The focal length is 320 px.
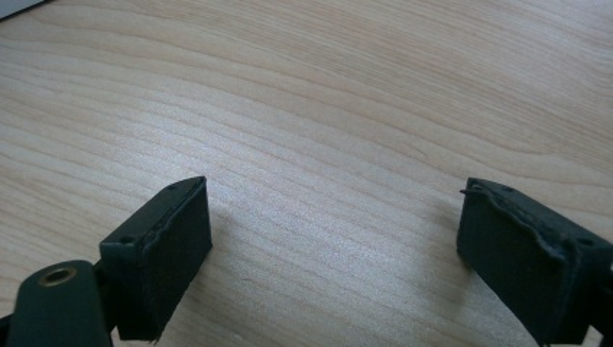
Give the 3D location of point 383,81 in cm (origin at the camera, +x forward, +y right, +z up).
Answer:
(12.6, 3.1, 3.7)

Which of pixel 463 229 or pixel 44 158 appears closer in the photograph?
pixel 463 229

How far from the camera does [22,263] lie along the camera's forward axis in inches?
3.92

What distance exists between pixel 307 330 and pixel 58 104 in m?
0.126

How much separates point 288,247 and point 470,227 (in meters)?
0.053

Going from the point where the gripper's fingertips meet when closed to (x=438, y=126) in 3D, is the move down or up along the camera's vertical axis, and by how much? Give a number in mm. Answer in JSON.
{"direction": "up", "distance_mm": 24}

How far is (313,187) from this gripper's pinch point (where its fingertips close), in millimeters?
8

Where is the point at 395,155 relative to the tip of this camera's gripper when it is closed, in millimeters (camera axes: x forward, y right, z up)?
(1, 23, 13)

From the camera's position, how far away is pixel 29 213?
0.106 m

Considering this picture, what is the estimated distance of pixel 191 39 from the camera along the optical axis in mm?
135

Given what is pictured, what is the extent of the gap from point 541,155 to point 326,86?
8.3cm

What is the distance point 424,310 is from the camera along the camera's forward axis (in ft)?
0.306

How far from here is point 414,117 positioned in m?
0.119

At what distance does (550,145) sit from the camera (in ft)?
0.374

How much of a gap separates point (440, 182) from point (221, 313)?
8.3 cm

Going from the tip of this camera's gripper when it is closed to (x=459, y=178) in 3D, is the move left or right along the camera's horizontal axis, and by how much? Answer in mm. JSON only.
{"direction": "right", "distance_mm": 45}

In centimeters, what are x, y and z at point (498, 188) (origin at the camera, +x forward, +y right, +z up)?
(7.5, 4.6, -0.4)

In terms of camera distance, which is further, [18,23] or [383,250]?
[18,23]

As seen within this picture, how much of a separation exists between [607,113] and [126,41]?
19.6 cm

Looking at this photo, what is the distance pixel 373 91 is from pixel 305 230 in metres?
0.061

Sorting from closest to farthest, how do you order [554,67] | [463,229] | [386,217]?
[463,229]
[386,217]
[554,67]

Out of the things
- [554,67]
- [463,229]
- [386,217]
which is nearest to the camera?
[463,229]

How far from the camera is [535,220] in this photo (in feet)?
0.205

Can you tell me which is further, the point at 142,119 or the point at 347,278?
the point at 142,119

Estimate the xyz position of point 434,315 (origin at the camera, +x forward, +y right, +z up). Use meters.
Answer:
(0.093, 0.038, -0.042)

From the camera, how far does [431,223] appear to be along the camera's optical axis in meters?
0.103

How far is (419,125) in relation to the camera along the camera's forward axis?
0.118 metres
